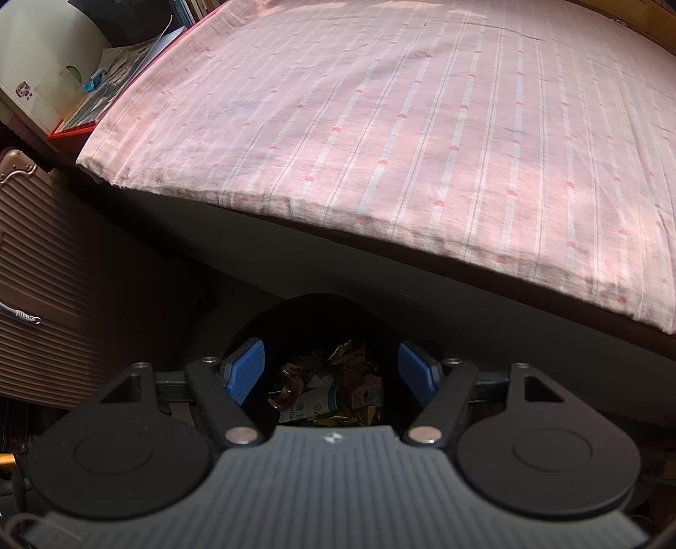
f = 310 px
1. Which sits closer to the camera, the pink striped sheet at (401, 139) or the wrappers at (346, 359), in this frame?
the pink striped sheet
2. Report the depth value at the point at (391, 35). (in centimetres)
27.3 centimetres
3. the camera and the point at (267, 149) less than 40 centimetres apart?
yep
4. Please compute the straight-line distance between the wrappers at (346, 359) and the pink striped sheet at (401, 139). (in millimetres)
425 millimetres
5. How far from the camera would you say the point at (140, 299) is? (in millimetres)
704 millimetres
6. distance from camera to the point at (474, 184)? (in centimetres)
18.4 centimetres
